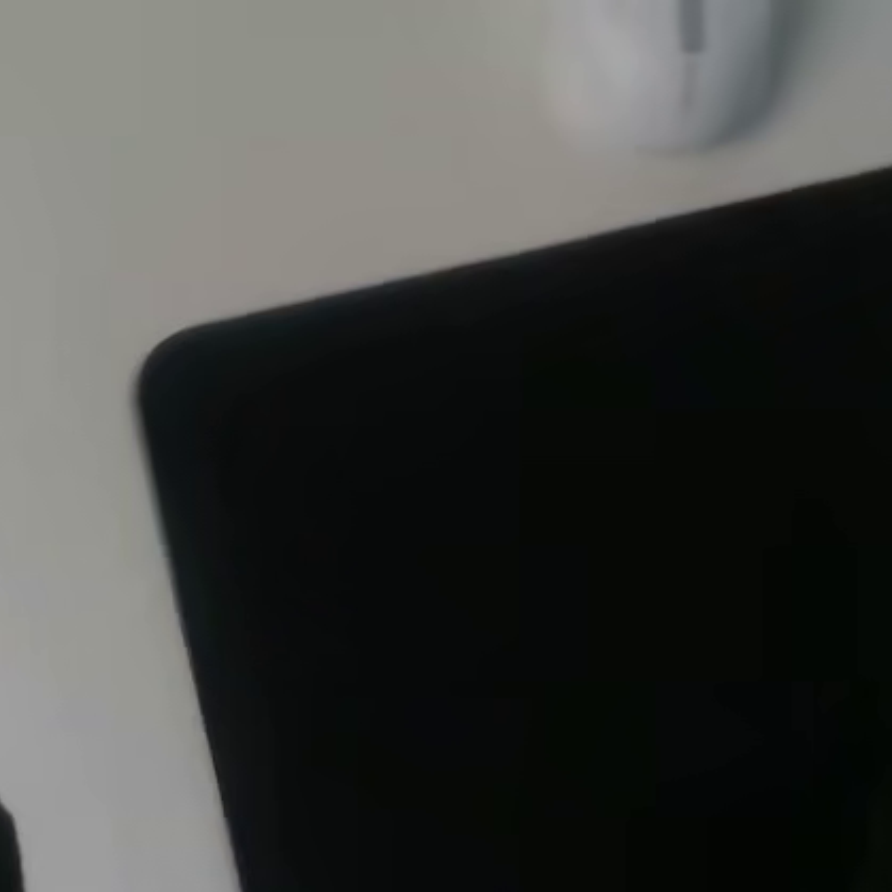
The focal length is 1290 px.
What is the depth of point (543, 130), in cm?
34.0
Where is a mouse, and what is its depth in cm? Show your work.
Location: (680, 64)
Endpoints: (556, 75), (780, 75)
Size in the image = 780 - 556 = 224 px
Actual size: about 6.0 cm
Distance = focal length * actual size / size in the image = 1290 * 6.0 / 224 = 34.6 cm
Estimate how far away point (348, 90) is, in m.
0.336
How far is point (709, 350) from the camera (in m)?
0.337
